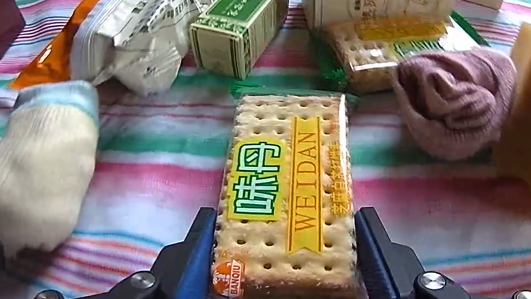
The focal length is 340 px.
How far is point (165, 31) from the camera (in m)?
0.146
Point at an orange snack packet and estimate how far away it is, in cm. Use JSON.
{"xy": [51, 65], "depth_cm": 13.1}
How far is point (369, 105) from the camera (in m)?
0.165
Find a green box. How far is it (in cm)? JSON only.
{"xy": [242, 21], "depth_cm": 16.7}
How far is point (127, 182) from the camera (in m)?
0.139
